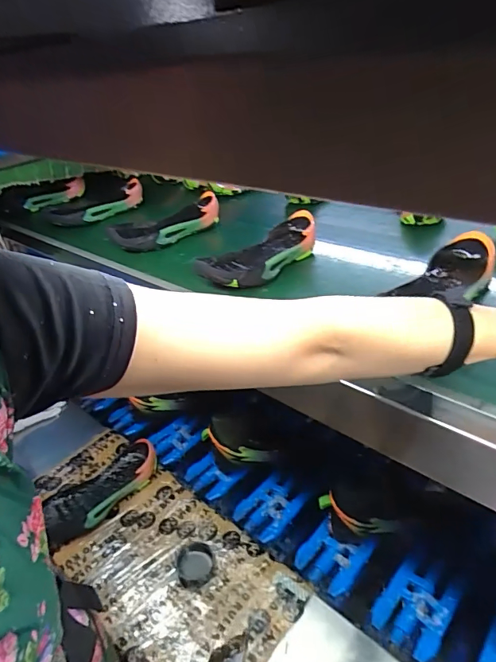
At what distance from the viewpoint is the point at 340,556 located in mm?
742

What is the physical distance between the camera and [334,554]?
0.747m

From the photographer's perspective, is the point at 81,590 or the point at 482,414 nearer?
the point at 482,414

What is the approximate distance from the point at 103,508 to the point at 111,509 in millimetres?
31

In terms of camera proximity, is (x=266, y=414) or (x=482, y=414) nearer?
(x=482, y=414)

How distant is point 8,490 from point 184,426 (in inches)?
30.21

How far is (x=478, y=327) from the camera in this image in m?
0.384

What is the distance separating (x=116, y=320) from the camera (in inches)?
10.80

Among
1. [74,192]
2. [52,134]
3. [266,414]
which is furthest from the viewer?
[74,192]

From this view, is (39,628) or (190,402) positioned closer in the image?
(39,628)

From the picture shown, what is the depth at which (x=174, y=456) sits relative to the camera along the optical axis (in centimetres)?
97.4

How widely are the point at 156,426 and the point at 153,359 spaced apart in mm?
799

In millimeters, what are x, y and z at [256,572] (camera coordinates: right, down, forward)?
(13, 378, 704)

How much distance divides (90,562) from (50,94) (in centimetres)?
69.6

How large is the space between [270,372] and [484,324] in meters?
0.198

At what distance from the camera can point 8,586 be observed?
0.799 ft

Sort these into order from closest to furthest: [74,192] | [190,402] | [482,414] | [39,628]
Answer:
1. [39,628]
2. [482,414]
3. [190,402]
4. [74,192]

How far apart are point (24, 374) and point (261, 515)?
669mm

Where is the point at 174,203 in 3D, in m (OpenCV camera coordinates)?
(-0.207, -0.359, 1.264)

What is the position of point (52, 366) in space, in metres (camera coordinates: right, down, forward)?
(-0.111, 0.020, 0.255)

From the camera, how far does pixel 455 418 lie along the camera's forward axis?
0.427 m

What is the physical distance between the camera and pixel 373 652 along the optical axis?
0.605 metres

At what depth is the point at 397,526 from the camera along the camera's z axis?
74.5 cm
